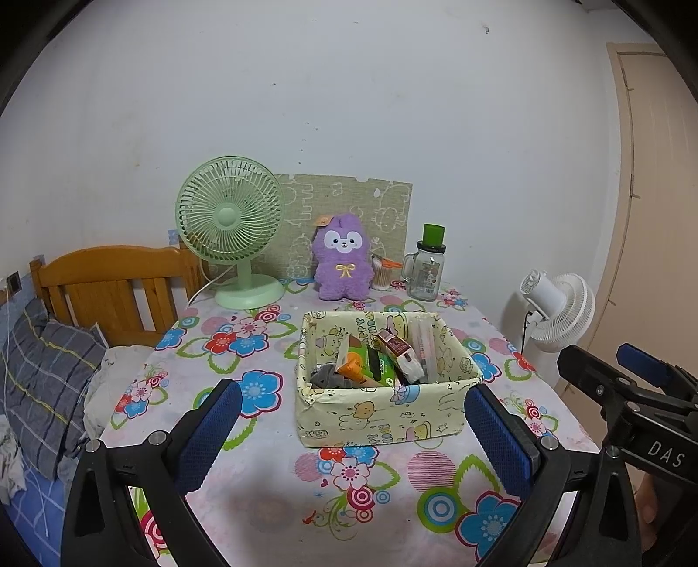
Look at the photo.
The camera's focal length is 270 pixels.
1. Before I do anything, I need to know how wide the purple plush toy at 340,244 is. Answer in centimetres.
11.8 centimetres
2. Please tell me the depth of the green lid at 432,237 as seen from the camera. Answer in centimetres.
59.8 centimetres
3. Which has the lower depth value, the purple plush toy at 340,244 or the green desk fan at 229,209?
the green desk fan
